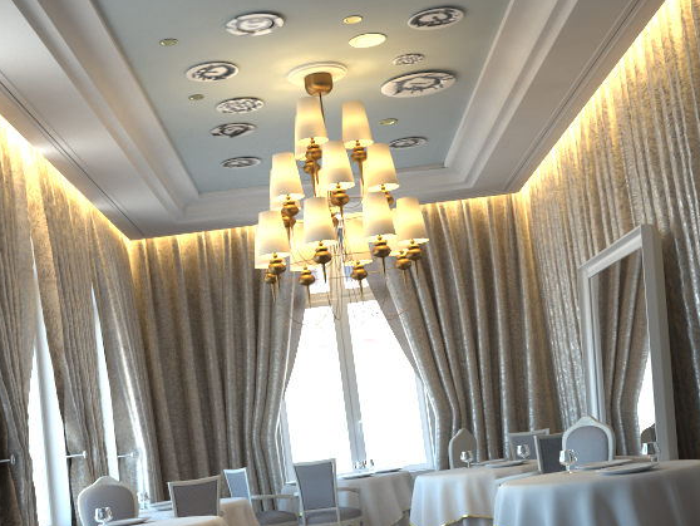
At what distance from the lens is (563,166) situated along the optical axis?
12020 mm

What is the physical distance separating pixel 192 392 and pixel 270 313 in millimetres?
1368

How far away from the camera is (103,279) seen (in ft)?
39.9

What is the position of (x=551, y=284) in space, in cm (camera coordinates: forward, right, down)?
(1325, 239, 26)

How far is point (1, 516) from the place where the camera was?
7.68 m

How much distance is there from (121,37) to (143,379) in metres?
6.07

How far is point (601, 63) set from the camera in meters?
9.20

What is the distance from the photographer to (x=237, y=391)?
1380cm

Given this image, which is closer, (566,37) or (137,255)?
(566,37)

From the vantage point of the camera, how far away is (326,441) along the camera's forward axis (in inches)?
804

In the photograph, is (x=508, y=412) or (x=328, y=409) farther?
(x=328, y=409)

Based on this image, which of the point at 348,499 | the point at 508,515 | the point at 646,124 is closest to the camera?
the point at 508,515

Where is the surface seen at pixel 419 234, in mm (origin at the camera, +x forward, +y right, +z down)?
(8832, 550, -227)

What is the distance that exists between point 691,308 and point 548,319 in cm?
514

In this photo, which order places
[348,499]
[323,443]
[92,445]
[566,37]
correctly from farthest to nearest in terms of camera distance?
[323,443] → [348,499] → [92,445] → [566,37]

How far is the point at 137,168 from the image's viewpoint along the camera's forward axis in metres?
10.7

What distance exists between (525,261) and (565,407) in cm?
192

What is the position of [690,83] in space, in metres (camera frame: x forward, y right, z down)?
(8.19, 2.48, -1.31)

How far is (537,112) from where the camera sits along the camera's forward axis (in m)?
10.5

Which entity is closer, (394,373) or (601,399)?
(601,399)

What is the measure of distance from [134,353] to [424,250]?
12.8 ft

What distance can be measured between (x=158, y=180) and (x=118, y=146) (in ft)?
5.30

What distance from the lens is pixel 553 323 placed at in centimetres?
1339
